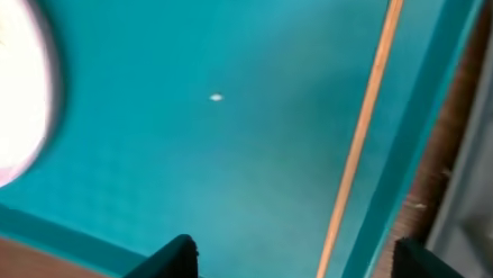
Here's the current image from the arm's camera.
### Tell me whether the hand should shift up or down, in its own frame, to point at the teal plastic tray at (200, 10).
The gripper should go up.

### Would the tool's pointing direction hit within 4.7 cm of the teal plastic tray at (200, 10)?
No

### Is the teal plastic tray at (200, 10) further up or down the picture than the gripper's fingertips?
The teal plastic tray at (200, 10) is further up in the picture.

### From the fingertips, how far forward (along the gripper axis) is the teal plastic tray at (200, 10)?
About 15.1 cm along the axis.

